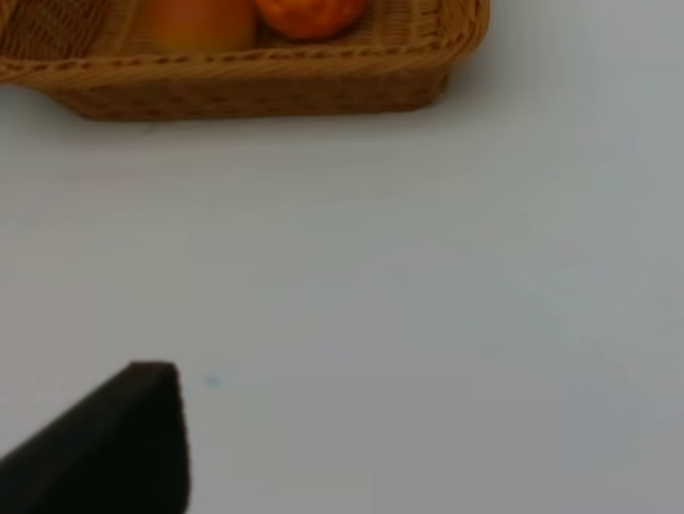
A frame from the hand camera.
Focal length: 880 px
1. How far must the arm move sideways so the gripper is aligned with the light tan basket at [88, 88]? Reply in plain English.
21.1 cm left or so.
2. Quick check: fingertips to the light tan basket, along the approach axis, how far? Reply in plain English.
I'd say 37.2 cm.
